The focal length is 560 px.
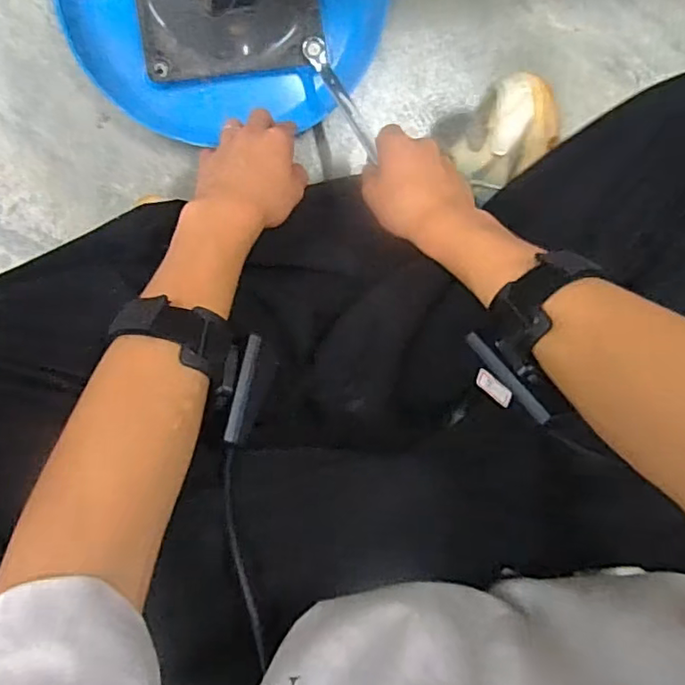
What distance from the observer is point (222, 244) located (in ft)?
1.100

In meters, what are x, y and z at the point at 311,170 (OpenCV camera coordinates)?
(-0.035, -0.168, 0.519)

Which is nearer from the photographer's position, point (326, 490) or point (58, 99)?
point (326, 490)

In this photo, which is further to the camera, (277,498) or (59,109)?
(59,109)

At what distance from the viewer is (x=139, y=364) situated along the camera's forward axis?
283 millimetres

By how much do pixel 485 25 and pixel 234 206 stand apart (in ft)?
1.196

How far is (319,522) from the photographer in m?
0.370

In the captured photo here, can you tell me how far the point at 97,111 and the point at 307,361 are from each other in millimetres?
304

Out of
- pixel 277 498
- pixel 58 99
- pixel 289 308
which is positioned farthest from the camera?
pixel 58 99

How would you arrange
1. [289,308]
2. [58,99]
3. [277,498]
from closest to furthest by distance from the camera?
[277,498], [289,308], [58,99]

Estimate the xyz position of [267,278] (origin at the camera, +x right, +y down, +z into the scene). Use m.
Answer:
(-0.059, -0.050, 0.399)

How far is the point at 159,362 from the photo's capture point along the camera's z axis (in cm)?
28.6

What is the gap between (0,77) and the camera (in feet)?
1.454

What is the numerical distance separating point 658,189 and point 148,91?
0.398 m

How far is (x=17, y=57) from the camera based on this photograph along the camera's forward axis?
0.444 metres

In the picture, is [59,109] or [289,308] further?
[59,109]

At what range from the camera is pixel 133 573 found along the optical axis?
25.9 centimetres

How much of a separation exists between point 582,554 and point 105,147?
18.91 inches

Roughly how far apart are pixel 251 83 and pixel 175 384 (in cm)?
33.5

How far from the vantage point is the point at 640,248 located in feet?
1.208

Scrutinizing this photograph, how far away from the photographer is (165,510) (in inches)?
11.11

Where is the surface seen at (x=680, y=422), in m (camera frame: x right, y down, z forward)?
(0.139, 0.030, 0.272)

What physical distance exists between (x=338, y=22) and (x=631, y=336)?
0.398m
